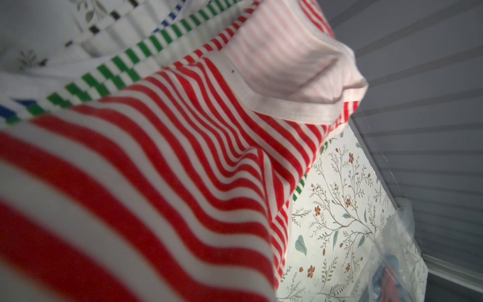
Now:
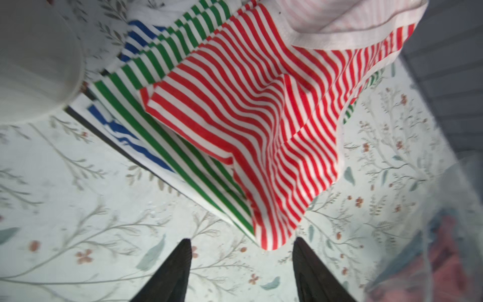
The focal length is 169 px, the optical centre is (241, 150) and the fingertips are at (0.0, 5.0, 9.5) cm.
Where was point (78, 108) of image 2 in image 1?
out of view
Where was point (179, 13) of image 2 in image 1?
[68, 79]
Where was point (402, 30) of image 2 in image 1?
[348, 105]
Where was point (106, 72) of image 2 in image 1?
out of view
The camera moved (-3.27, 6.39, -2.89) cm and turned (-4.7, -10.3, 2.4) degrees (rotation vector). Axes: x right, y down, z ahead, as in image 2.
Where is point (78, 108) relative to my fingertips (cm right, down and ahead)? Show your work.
Match in image 1: out of view, so can't triangulate
Depth by eye ≈ 12.7 cm
Right of the camera ≈ -12.3 cm
Down from the camera ≈ -3.0 cm
From the fingertips = (right, down, depth) − fingertips = (-12.3, -3.0, 12.7) − (0.0, 5.0, 9.5) = (-12.3, -8.0, 3.2) cm
Would closing now pinch that exact spot? no
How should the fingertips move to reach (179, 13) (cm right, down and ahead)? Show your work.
Match in image 1: (68, 79)
Lens distortion: small
Corrected for the turn = (68, 79) rotated by (4.7, 10.3, -2.4) degrees = (114, 80)
Disparity in y = 80 − 13 = 67 px
Pixels from centre = 80 − 150 = -70 px
Depth = (focal length × move down − pixels from centre × move ahead) / disparity = (169 × 6.39 − (-70) × (-2.89)) / 67 = (1079.91 − 202.3) / 67 = 877.61 / 67 = 13.1 cm
Right of the camera ≈ -4.8 cm
Down from the camera ≈ -10.0 cm
From the fingertips = (right, down, depth) − fingertips = (-4.8, -10.0, 13.1) − (0.0, 5.0, 9.5) = (-4.8, -15.0, 3.6) cm
Would closing now pinch that exact spot? no
